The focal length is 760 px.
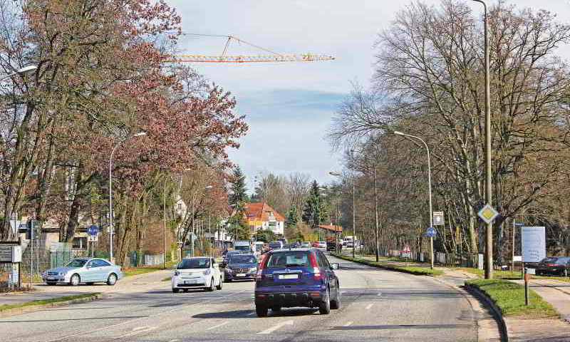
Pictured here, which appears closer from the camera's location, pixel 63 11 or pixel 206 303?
pixel 206 303

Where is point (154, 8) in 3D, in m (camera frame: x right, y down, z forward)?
(-7.75, -9.66, 45.31)

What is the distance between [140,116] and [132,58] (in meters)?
4.91

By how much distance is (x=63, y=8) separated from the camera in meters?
38.1

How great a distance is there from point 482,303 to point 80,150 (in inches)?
1026

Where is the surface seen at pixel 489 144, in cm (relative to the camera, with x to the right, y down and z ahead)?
(800, -102, 2980)

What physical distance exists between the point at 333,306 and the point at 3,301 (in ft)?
41.7

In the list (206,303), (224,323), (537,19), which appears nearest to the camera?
(224,323)

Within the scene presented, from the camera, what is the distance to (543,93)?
4725 centimetres

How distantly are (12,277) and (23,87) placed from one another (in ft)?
37.8

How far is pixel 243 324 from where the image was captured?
55.0 ft

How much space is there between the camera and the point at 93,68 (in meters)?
39.6

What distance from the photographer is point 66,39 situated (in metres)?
37.9

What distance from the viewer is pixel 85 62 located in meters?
39.8

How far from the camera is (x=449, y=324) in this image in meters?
16.3

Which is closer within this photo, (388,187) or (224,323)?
(224,323)

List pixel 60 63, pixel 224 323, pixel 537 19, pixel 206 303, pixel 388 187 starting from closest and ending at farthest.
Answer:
pixel 224 323 < pixel 206 303 < pixel 60 63 < pixel 537 19 < pixel 388 187

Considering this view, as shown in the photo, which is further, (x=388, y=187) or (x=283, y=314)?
(x=388, y=187)

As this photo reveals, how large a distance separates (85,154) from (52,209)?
29.9 ft

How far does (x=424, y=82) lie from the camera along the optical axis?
49.4 metres

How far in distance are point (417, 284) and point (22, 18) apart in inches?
923

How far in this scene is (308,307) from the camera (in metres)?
20.5

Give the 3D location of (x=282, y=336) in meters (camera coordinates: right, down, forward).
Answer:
(-0.05, 3.08, 14.14)
